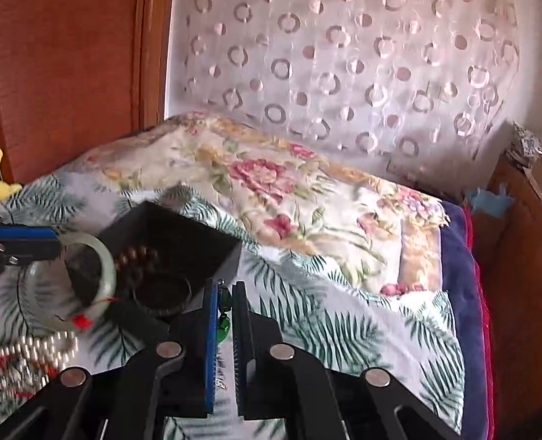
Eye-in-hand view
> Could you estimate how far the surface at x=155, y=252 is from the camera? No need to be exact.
13 in
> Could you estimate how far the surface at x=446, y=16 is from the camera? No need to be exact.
53 in
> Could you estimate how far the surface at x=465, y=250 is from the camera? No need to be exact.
40 in
